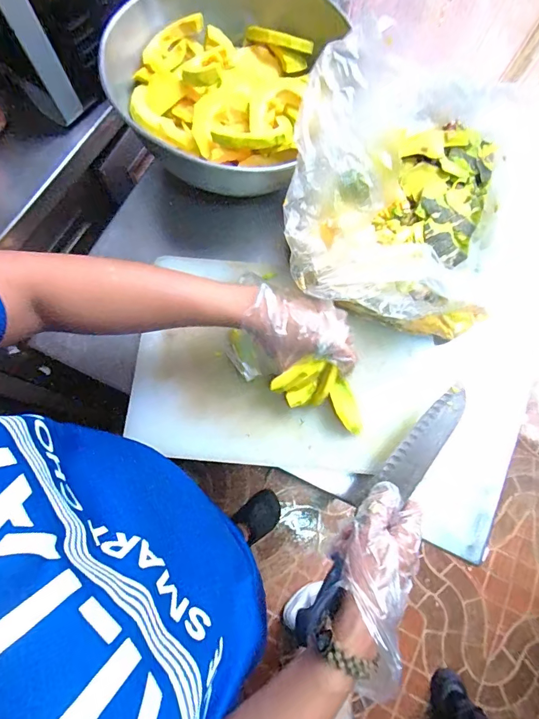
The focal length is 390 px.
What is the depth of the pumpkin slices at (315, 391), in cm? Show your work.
Endpoints: (269, 385), (362, 424)
Real size ≈ 11.3 cm
Size in the image = √((362 − 269)² + (424 − 385)²) = 101 px
Depth = focal length × real size ÷ size in the image = 390 × 11.3 ÷ 101 = 43.6 cm
